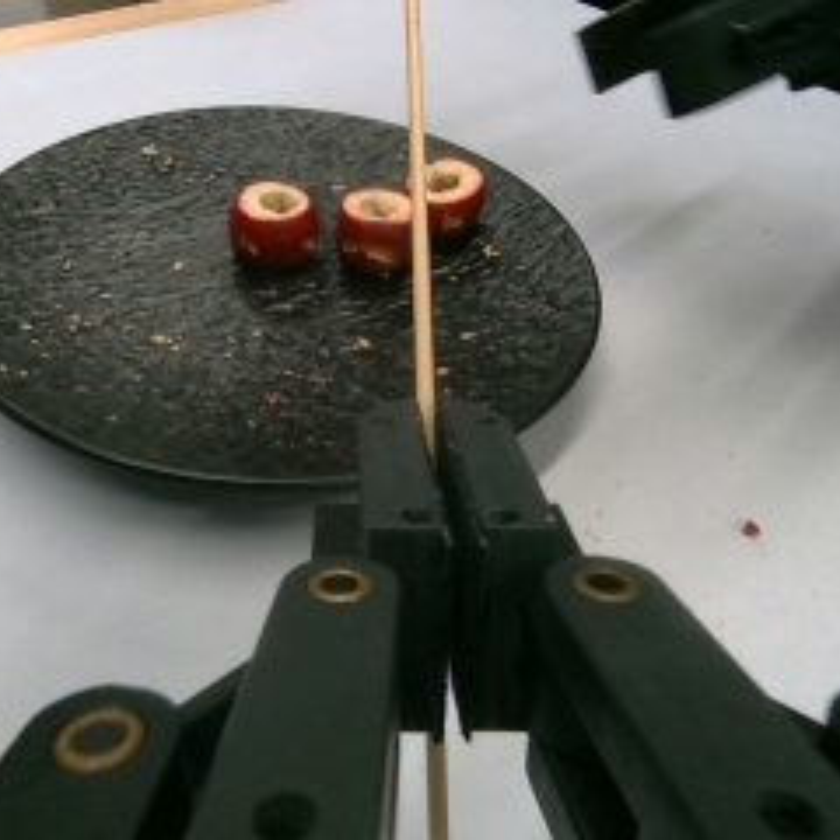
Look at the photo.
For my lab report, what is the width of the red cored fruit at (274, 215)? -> 2.8 cm
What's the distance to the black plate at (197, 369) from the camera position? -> 22.1 cm
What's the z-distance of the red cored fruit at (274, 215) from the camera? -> 25.1 cm
